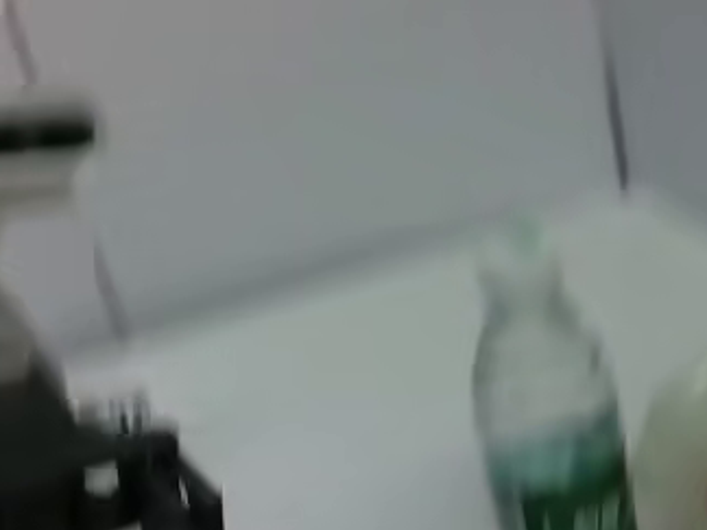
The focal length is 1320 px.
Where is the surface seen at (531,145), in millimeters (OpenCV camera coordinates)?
(136, -92, 1009)

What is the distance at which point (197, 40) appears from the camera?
91.5 cm

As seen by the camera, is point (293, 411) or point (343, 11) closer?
point (293, 411)

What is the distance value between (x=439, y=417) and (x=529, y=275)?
26.7 centimetres

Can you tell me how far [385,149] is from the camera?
0.977 metres

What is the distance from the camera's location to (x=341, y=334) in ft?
2.909

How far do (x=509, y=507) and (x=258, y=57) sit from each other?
18.91 inches

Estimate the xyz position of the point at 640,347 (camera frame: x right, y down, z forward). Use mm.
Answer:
(172, 50, 783)

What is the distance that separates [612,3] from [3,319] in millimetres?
593

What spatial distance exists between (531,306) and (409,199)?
491 millimetres

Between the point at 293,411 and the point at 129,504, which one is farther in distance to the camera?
the point at 293,411

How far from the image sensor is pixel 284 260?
0.983 metres

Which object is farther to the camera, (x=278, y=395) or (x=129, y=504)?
(x=278, y=395)

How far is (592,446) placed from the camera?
51.9 cm

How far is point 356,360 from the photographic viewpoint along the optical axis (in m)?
0.843

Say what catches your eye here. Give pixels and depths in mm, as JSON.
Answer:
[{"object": "wall", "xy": [291, 22], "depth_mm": 929}]

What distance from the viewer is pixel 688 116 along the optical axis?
925mm

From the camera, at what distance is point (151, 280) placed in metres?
0.959
